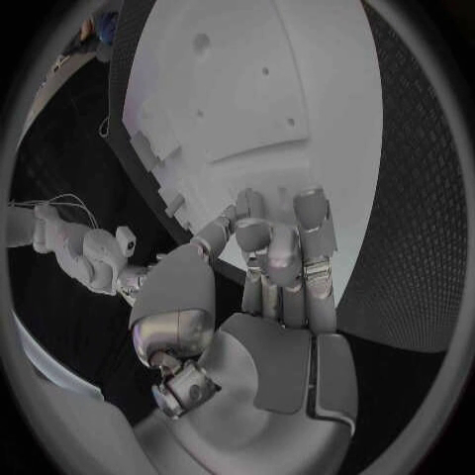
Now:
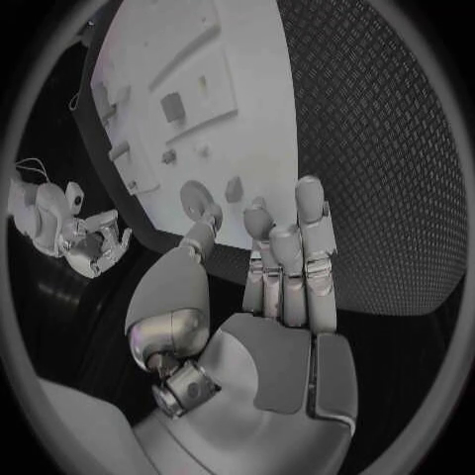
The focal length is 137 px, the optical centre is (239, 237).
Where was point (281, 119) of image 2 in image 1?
[352, 234]
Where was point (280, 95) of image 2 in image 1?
[357, 218]
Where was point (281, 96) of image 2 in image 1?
[357, 219]
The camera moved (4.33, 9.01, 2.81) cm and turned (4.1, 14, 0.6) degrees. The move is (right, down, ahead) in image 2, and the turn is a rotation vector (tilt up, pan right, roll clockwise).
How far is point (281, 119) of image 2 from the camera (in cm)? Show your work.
Match in image 1: (352, 234)
Lens distortion: too large to triangulate
Depth ≈ 10.1 cm
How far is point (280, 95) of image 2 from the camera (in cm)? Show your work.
Match in image 1: (357, 218)
Lens distortion: too large to triangulate
Depth ≈ 8.9 cm
